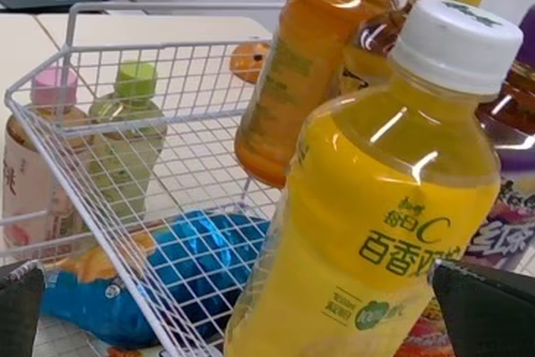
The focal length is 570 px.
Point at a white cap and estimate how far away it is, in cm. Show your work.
Position in the image: (456, 46)
Endpoints: (404, 22), (508, 70)
Apparent size = √((508 − 404)² + (70 − 22)²) = 115 px
Physical size ≈ 3.0 cm
Distance from the camera = focal length × physical size ÷ apparent size = 570 × 3.0 ÷ 115 = 14.9 cm
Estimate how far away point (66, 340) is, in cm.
38.0
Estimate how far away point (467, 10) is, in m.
0.157
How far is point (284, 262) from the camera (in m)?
0.190
